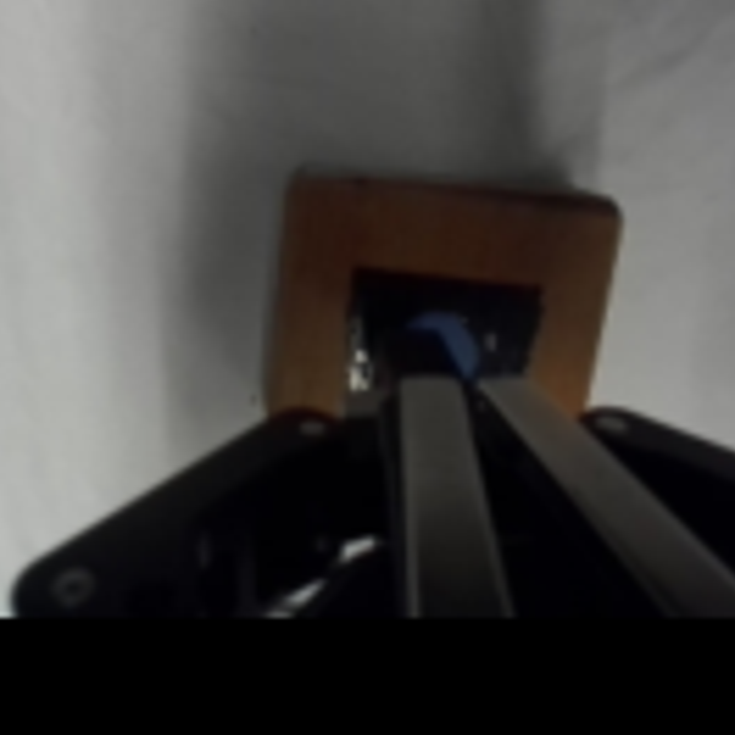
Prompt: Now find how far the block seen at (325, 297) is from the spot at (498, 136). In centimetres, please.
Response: 8

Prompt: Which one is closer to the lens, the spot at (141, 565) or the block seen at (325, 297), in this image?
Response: spot at (141, 565)

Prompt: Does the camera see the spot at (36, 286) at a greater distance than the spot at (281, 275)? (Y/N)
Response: Y

